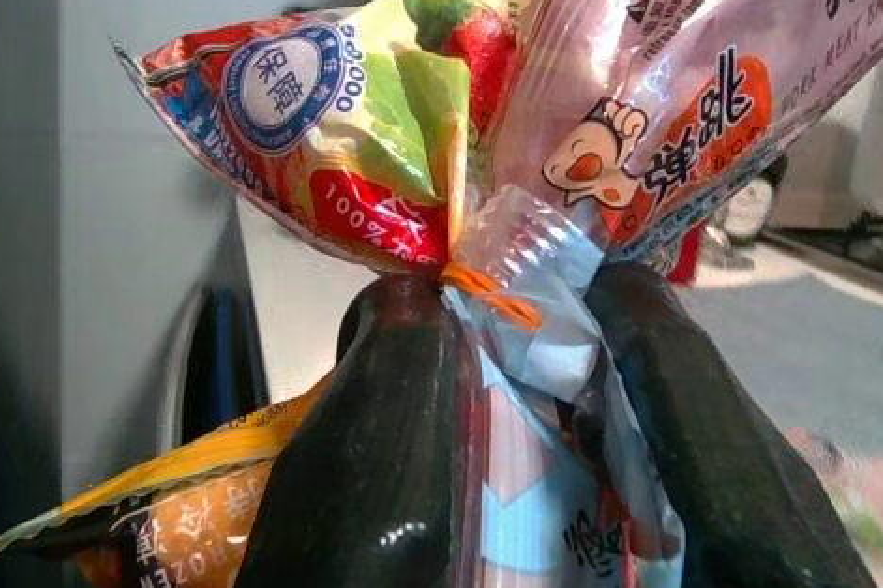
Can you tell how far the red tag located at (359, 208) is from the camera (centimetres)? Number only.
9.1
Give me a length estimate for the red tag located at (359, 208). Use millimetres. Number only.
18
